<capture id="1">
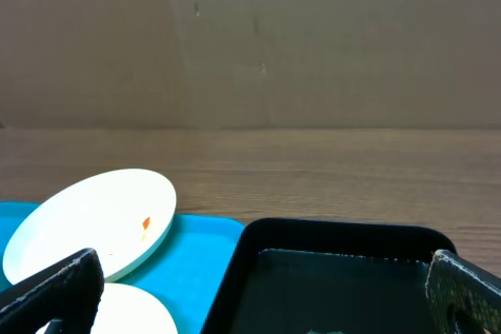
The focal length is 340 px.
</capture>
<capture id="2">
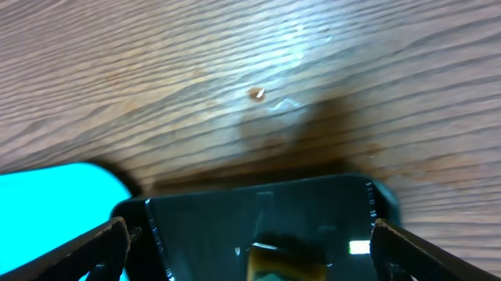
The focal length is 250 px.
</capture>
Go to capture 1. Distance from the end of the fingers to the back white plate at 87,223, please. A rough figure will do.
39cm
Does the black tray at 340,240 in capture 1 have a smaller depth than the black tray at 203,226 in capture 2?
No
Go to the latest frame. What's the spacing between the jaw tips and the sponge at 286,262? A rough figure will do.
11cm
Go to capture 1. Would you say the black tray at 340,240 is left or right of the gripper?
Right
